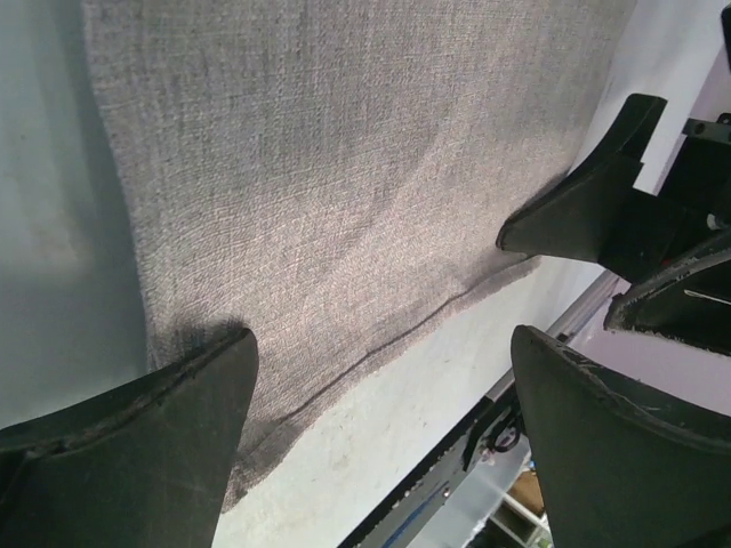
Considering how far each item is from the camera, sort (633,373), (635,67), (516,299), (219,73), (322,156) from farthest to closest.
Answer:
1. (633,373)
2. (516,299)
3. (635,67)
4. (322,156)
5. (219,73)

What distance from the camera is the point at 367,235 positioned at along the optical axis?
17.2 centimetres

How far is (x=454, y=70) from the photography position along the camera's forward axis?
0.16 m

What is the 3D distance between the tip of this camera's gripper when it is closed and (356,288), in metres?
0.04

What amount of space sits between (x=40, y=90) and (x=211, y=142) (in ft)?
0.11

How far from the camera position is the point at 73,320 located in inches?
4.26

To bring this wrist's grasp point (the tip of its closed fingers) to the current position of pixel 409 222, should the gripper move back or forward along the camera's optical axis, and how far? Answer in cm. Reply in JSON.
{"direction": "forward", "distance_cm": 4.0}

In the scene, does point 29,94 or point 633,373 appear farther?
point 633,373

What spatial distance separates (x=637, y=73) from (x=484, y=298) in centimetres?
18.4

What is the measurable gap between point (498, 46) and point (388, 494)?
1.042 ft

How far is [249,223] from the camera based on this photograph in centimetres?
12.9

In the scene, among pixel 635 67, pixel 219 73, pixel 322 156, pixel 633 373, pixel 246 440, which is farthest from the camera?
pixel 633 373

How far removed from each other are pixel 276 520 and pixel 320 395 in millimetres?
86

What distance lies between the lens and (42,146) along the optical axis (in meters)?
0.09

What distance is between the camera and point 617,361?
783mm

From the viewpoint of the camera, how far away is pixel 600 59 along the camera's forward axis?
0.830 ft

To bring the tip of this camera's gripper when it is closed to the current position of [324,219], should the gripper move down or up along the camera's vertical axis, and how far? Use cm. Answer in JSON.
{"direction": "up", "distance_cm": 3.5}

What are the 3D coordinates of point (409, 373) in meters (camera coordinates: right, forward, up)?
(0.025, 0.275, -0.056)

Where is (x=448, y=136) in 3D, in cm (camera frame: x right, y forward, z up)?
(3.1, 18.0, 5.1)

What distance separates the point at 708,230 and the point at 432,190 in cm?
17.0

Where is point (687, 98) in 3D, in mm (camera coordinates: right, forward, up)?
(325, 484, 177)

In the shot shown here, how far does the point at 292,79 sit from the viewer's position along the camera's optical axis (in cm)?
11.9

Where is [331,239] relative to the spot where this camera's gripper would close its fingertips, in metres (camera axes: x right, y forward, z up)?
(-0.013, 0.008, 0.029)

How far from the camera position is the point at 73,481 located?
0.228 ft

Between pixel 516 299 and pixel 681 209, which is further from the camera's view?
pixel 516 299

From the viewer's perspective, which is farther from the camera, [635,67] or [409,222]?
[635,67]
